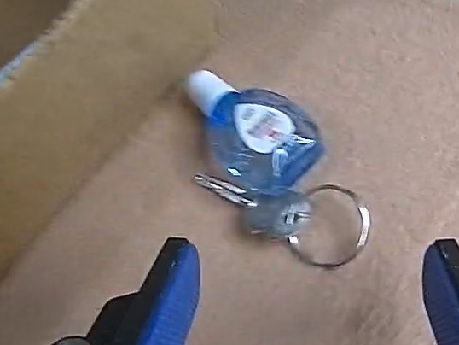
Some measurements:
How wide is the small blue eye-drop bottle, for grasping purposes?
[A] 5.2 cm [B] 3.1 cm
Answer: [B] 3.1 cm
